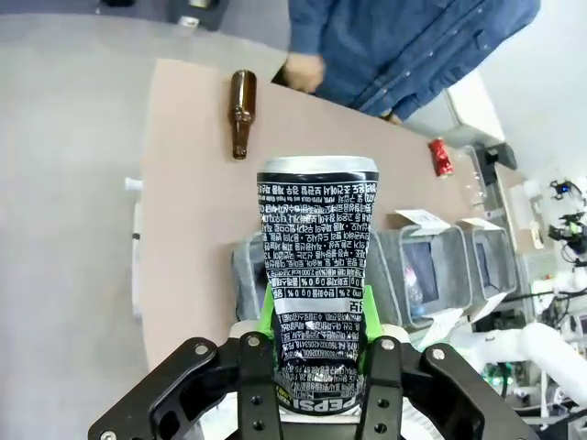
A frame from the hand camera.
Q: Which one's nearer, pixel (326, 71) or pixel (296, 298)? Tell me briefly.
A: Between pixel (326, 71) and pixel (296, 298), the one closer to the camera is pixel (296, 298).
Q: how far away is pixel (306, 346) from the camera in this shot
Round it. Tell me briefly.
A: Pixel (306, 346) appears at a camera distance of 5 inches.
Q: need distance pixel (180, 416) to pixel (326, 71)
Round it. Tell me briefly.
A: The actual distance between pixel (180, 416) and pixel (326, 71) is close to 36 inches.
